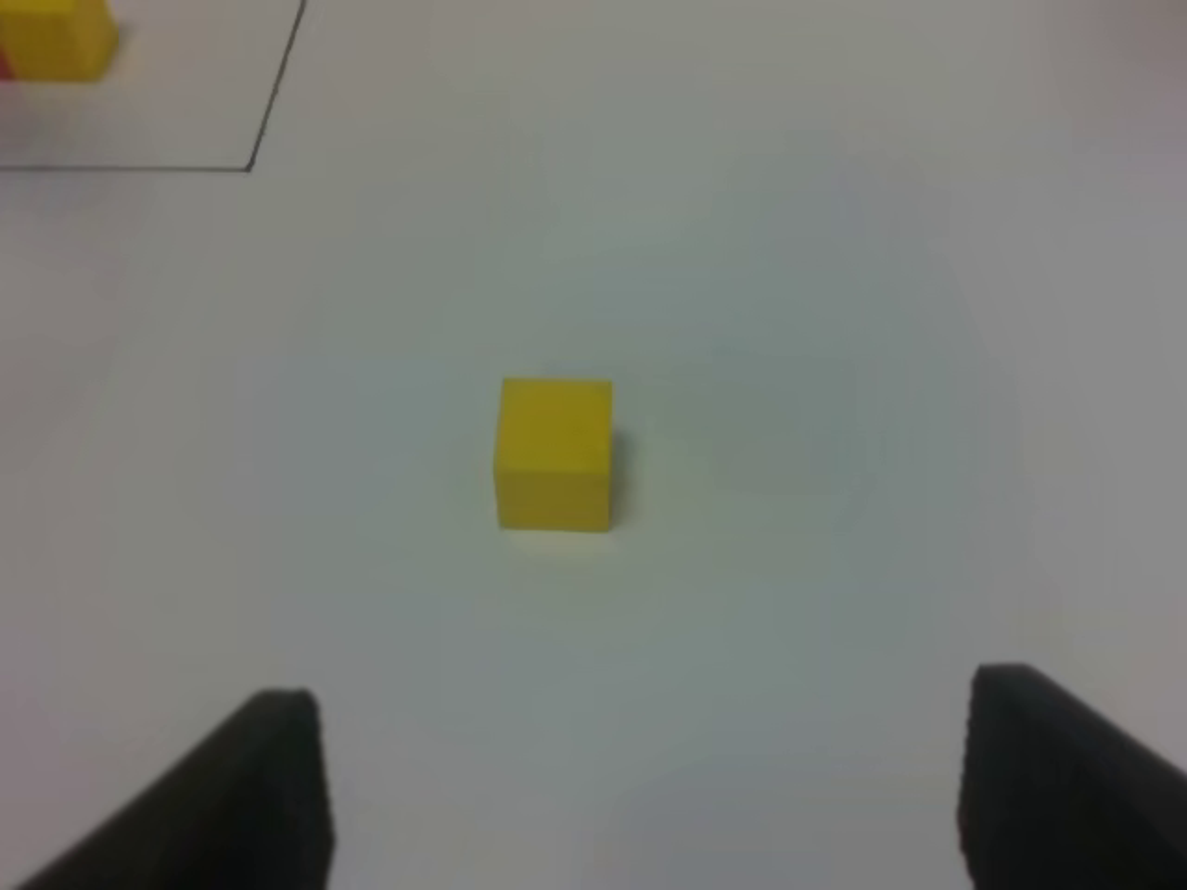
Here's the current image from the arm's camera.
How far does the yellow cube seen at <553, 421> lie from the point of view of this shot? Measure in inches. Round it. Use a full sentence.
The yellow cube seen at <553, 421> lies at roughly 15 in from the camera.
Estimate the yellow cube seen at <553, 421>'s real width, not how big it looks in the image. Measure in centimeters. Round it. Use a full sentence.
The yellow cube seen at <553, 421> is approximately 4 cm in width.
